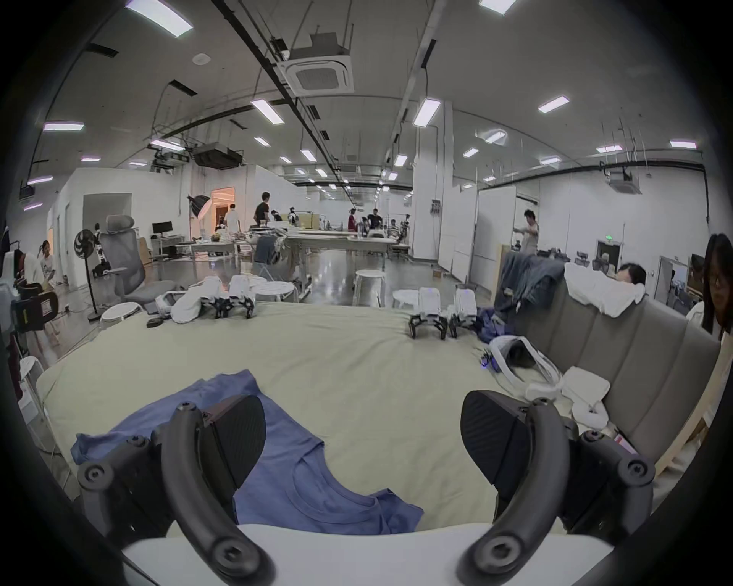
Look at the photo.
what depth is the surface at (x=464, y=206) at 372.8 centimetres
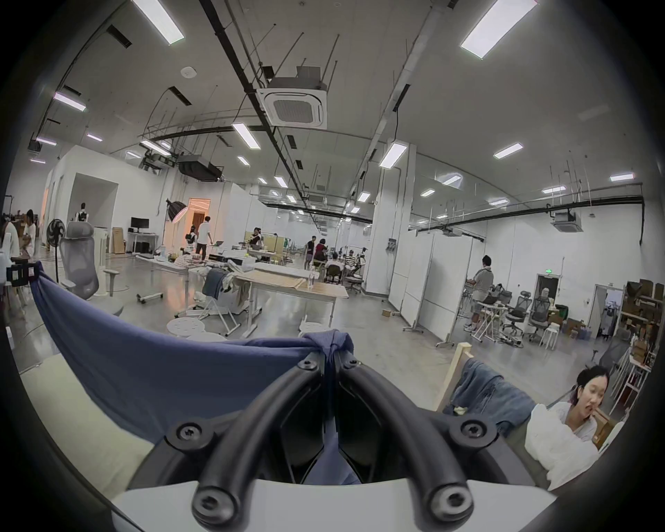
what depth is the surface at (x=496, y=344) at 280.0 centimetres
